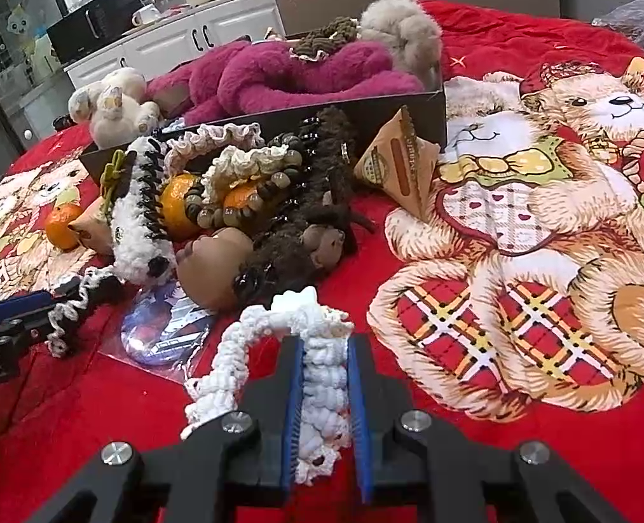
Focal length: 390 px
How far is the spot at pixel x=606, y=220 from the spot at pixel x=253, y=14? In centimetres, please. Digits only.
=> 167.3
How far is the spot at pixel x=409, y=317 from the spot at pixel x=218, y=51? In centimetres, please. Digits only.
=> 27.9
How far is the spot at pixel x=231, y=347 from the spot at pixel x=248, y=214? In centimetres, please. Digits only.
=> 7.5
